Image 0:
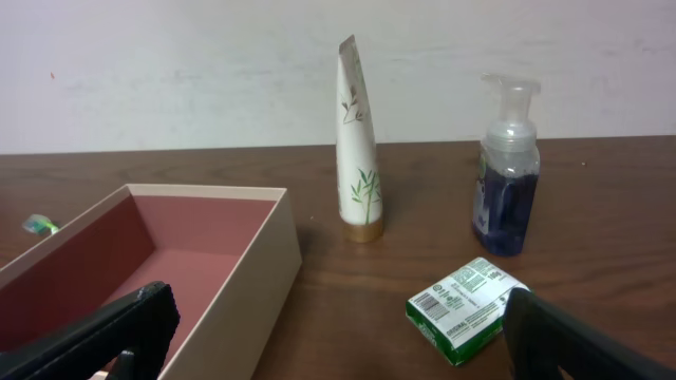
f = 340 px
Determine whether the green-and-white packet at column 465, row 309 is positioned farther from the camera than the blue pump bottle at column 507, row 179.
No

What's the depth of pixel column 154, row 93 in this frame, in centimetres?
Roughly 63.9cm from the viewpoint.

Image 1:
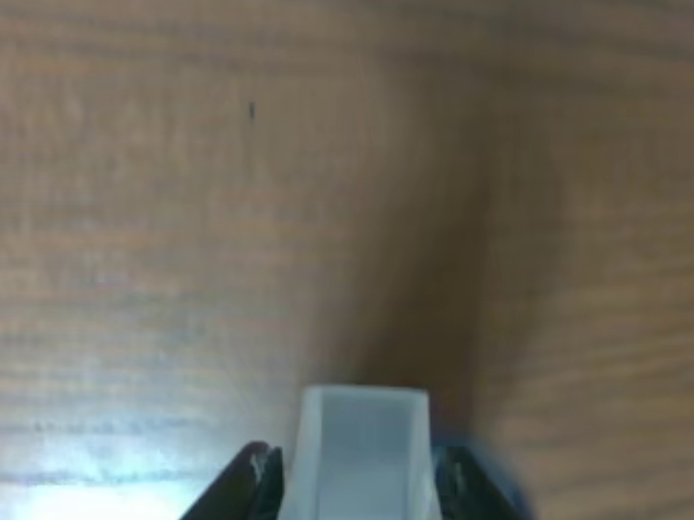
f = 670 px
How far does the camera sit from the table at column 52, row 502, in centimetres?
It's 22.6cm away.

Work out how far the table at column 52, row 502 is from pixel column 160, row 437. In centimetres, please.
4.3cm or so.

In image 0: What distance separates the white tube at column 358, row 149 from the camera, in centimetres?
Estimated at 33.2cm.

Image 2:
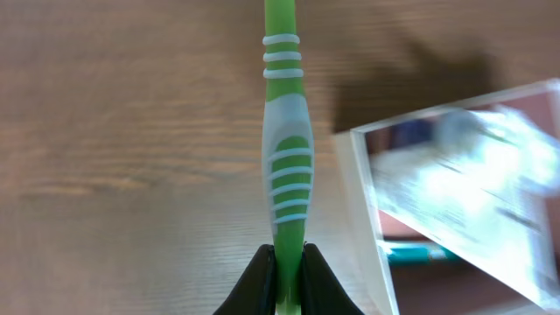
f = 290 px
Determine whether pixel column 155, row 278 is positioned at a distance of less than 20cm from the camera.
No

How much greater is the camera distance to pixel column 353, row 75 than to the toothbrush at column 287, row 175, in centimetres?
It's 25.3cm deeper.

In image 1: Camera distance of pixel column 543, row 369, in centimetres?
Pixel column 543, row 369 sits about 22.6cm away.

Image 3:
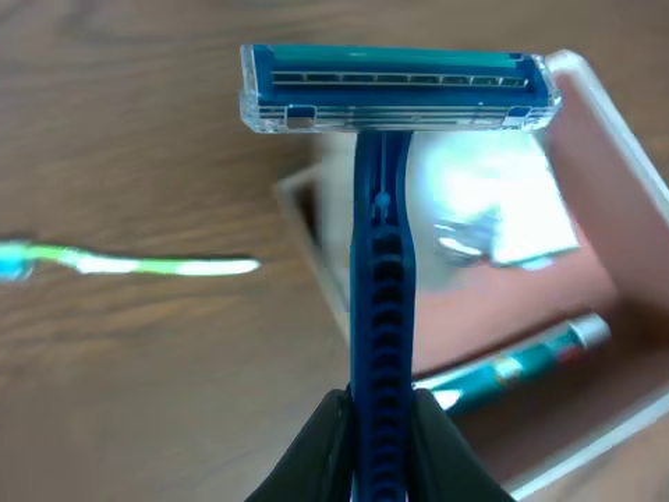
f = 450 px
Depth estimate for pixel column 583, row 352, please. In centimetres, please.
It's 28.8cm away.

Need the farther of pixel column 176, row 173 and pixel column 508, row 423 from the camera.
The more distant is pixel column 176, row 173.

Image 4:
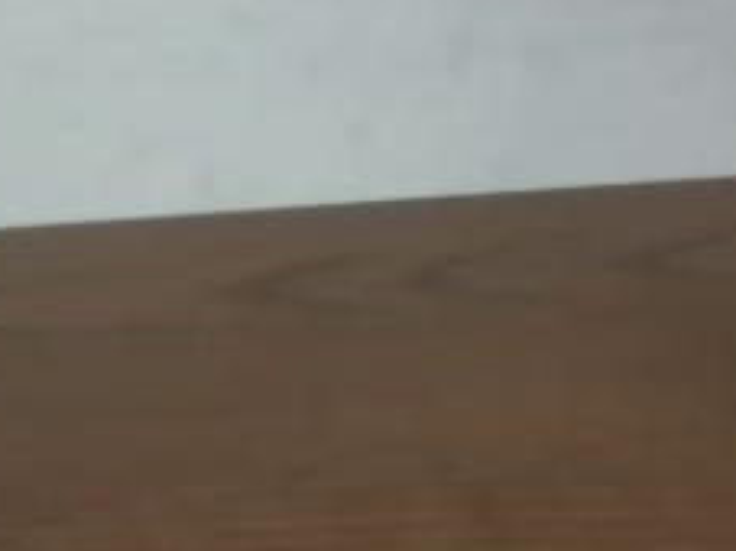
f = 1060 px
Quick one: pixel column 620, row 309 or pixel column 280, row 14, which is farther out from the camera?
Pixel column 280, row 14.

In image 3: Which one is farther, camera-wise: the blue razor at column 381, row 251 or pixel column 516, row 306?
Pixel column 516, row 306 sits farther back.

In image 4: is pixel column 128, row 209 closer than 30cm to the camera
No

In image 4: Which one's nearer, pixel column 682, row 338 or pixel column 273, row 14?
Pixel column 682, row 338 sits closer.

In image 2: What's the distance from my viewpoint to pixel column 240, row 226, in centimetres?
I'd estimate 32.2cm.

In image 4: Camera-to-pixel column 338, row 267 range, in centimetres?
Close to 55.5cm.

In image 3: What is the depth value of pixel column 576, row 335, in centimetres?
The depth is 28.4cm.

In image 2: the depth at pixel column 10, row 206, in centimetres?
Roughly 30.8cm.

